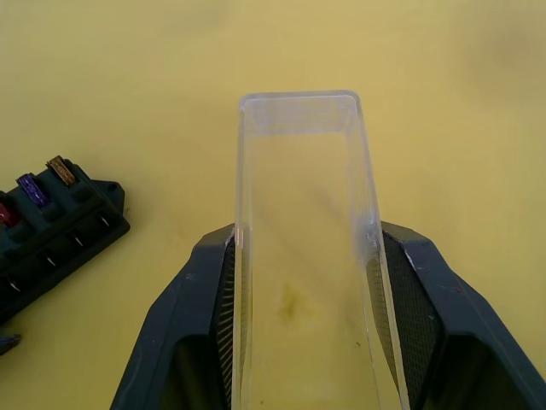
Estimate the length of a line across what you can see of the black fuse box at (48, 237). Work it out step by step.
True size ≈ 4.2 cm
Opposite edges: (13, 188), (72, 271)
Apparent size = √((72 - 13)² + (271 - 188)²) = 102 px
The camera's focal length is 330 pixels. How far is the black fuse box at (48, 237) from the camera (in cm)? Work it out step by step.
Distance = focal length · true size / apparent size = 330 · 4.2 / 102 = 13.6 cm
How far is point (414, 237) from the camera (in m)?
0.079
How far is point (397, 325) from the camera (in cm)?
7.2
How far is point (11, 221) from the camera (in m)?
0.128
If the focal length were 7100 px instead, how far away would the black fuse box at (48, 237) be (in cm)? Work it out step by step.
Distance = focal length · true size / apparent size = 7100 · 4.2 / 102 = 292.4 cm
